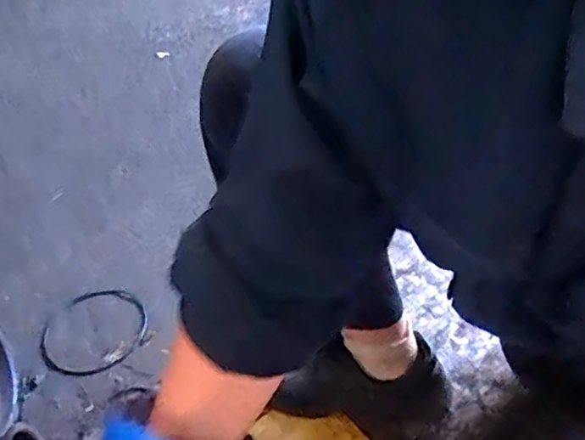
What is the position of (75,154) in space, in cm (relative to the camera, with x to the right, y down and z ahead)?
(-42.4, -12.8, 111.0)

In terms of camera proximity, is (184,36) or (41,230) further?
(184,36)

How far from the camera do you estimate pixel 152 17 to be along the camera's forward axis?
137.4cm

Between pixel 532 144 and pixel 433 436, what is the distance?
55.1 cm

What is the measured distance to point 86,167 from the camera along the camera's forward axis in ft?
3.60

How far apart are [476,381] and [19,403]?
60.4 cm

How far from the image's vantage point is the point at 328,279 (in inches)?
14.20

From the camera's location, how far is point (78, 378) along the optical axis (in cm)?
78.9

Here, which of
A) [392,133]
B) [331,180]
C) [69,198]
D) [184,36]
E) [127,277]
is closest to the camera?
[392,133]

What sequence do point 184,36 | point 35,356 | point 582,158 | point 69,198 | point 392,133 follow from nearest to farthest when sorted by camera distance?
point 582,158 → point 392,133 → point 35,356 → point 69,198 → point 184,36

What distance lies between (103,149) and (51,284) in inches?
12.59

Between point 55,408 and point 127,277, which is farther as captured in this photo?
point 127,277

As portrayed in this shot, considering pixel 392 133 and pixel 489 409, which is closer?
pixel 392 133

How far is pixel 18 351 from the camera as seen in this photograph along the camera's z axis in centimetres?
81.0

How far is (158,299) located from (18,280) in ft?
0.81

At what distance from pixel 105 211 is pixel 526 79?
3.055ft

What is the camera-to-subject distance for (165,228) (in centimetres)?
101.4

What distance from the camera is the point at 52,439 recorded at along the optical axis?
727mm

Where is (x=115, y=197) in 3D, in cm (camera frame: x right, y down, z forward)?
(-33.1, -4.2, 106.7)

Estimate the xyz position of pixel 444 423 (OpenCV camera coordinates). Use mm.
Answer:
(189, 252, 707)

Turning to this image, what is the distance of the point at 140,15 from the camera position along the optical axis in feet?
4.50

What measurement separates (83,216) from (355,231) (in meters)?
0.80

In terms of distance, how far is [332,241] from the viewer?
13.94 inches
